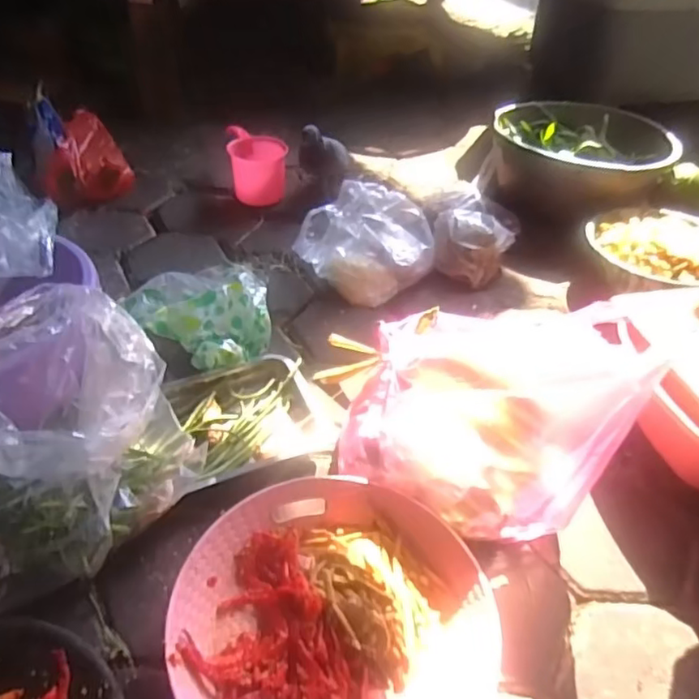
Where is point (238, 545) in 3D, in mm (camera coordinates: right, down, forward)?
(-133, 235, 728)

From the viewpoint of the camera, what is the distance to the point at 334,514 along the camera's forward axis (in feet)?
2.55

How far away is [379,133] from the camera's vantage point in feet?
6.51

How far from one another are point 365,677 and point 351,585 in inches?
3.67

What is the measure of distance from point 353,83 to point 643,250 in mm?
1157

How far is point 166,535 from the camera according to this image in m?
0.79

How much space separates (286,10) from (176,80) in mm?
363

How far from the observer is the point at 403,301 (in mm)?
1162

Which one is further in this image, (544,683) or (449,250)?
(449,250)

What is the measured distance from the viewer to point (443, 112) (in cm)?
202.9

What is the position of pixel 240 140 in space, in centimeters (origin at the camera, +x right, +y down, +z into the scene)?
(-24.3, -46.5, 135.1)

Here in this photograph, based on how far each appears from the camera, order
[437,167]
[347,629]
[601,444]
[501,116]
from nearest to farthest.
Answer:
[347,629] < [601,444] < [501,116] < [437,167]

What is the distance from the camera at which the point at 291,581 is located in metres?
0.69

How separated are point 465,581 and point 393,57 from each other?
1.71 m

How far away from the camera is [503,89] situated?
2.04 m

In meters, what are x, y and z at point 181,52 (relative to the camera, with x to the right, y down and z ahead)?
(-0.429, -0.758, 1.545)

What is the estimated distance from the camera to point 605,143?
142.0cm

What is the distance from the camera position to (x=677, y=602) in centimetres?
73.4

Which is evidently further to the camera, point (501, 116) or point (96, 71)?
point (96, 71)

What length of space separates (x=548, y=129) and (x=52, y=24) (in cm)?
143.5

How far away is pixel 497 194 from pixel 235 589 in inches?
41.59

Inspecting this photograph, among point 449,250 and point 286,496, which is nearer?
point 286,496

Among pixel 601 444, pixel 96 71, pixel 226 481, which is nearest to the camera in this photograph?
pixel 601 444
